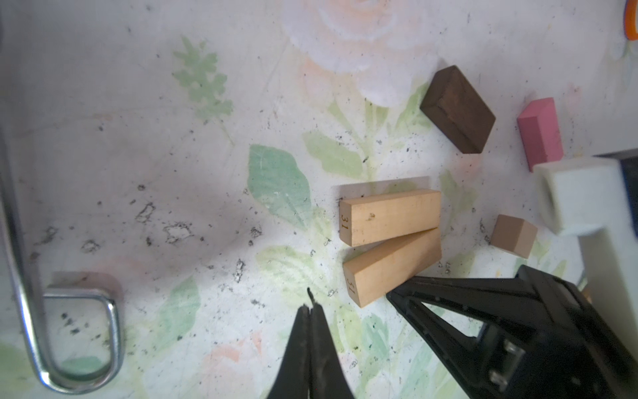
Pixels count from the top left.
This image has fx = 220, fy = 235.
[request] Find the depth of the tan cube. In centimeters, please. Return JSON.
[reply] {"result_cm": 20.1}
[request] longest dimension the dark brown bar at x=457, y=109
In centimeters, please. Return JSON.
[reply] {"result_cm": 6.2}
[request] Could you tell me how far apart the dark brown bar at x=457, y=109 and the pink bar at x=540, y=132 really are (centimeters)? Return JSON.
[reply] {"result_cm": 11.3}
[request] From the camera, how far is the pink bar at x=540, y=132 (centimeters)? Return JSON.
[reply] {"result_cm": 19.9}
